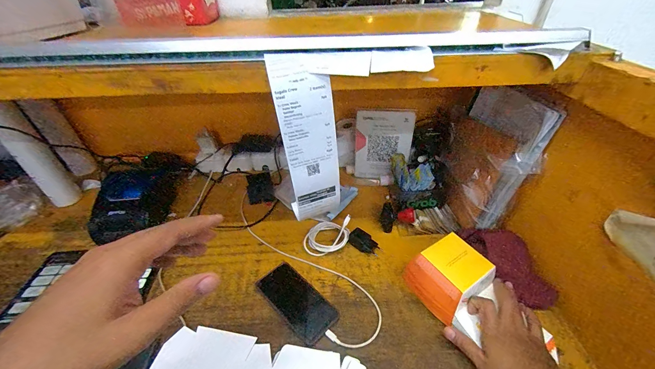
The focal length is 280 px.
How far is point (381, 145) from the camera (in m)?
0.733
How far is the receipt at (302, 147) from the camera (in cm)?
44.4
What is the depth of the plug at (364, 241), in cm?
61.5
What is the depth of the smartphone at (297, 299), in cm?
53.4
